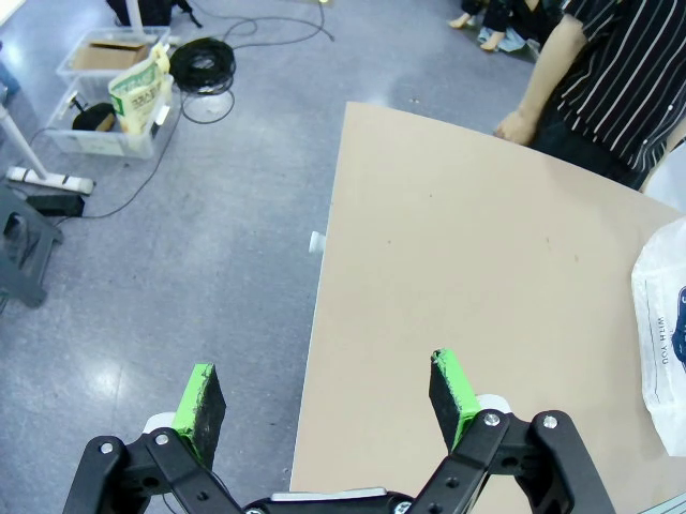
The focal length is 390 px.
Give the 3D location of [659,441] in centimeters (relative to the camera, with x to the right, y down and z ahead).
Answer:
(50.0, 26.8, 44.1)

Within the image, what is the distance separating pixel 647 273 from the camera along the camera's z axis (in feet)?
1.800

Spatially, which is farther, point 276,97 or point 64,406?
point 276,97

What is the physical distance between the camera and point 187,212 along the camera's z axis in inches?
58.77

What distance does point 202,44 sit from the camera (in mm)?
1756

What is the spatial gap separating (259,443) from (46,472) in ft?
3.054

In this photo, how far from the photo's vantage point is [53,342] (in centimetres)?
123.1

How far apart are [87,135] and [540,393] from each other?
1.904 metres

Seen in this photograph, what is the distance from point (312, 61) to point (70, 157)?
136.9 cm

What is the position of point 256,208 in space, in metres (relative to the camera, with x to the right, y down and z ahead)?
(-0.386, -0.280, 1.538)

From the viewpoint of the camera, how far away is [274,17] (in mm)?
1985

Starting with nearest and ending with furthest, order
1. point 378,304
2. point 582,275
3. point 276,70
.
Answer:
point 378,304 → point 582,275 → point 276,70

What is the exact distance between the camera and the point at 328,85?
1.834m

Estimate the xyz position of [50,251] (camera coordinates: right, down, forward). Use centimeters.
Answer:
(-131.7, -11.1, 134.3)

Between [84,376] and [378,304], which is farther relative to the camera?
[84,376]

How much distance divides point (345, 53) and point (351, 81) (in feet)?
0.841

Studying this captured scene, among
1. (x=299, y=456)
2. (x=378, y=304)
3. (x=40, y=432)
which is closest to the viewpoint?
(x=299, y=456)

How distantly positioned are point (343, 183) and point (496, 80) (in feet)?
7.070

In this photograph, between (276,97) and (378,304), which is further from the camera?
(276,97)

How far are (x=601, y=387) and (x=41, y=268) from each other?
1837 mm

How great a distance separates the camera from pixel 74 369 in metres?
1.216

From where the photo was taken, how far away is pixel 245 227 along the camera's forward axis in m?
1.504

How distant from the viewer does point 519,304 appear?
0.479m
